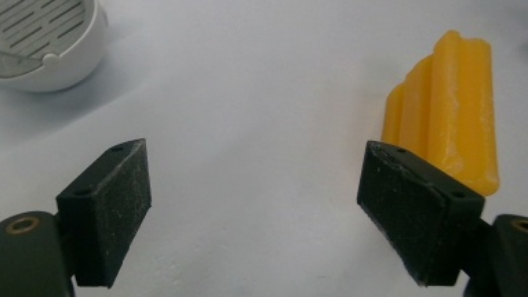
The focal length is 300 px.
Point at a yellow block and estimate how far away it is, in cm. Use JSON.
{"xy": [439, 125], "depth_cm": 16.0}
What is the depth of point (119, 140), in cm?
21.2
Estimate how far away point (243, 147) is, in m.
0.218
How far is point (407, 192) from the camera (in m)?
0.081
